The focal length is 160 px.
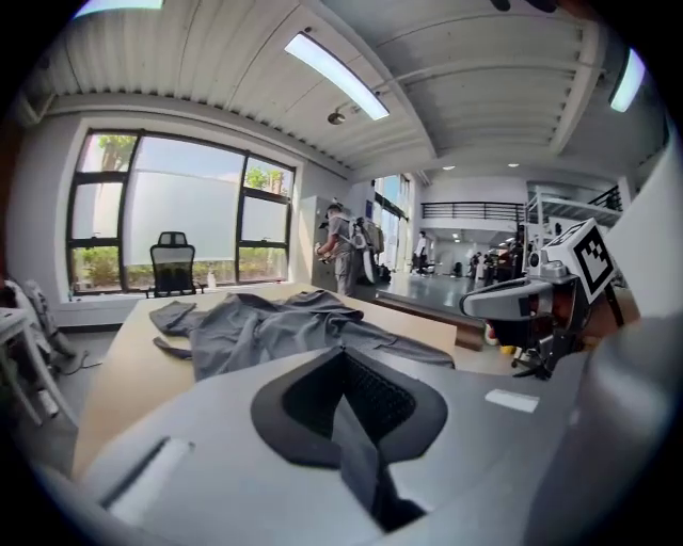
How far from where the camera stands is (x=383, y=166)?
2.740m

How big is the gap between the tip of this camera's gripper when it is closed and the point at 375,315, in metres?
0.595

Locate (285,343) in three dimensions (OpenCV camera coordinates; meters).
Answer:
(-0.139, 0.192, 0.385)

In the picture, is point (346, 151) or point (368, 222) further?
point (368, 222)

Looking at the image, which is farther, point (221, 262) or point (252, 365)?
point (221, 262)

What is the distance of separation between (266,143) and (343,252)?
2141 mm

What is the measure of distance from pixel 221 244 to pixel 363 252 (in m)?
2.080

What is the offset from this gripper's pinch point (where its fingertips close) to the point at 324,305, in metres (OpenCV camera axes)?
(-0.064, 0.090, 0.527)

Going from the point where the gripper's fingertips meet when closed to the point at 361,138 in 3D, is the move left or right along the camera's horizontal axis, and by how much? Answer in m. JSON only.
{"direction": "right", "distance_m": 0.350}

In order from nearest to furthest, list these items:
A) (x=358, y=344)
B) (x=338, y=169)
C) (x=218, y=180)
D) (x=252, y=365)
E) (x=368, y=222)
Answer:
(x=252, y=365)
(x=358, y=344)
(x=218, y=180)
(x=338, y=169)
(x=368, y=222)

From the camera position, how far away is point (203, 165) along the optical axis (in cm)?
167.9

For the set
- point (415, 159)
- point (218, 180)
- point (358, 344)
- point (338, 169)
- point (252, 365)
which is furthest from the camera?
point (338, 169)

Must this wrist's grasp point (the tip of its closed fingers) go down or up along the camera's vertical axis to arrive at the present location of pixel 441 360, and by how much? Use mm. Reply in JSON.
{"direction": "down", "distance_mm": 180}

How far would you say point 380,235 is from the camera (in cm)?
397.5

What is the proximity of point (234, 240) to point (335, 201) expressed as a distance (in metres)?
1.784

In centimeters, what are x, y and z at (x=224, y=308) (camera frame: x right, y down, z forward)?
(-42.1, 14.4, 51.3)

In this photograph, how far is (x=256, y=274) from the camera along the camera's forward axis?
2593mm

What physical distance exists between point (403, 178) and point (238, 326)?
6.698m

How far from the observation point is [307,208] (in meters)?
2.465

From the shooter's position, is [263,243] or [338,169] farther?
[338,169]

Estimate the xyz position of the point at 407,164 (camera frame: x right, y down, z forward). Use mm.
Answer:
(1196, -1852, 2411)

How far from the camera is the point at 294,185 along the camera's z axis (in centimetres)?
275.2

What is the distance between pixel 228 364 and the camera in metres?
0.272

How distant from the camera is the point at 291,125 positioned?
188.2 centimetres

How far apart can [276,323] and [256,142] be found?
2.753 metres

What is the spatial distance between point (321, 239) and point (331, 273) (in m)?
0.620

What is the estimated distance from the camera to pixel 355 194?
12.143ft
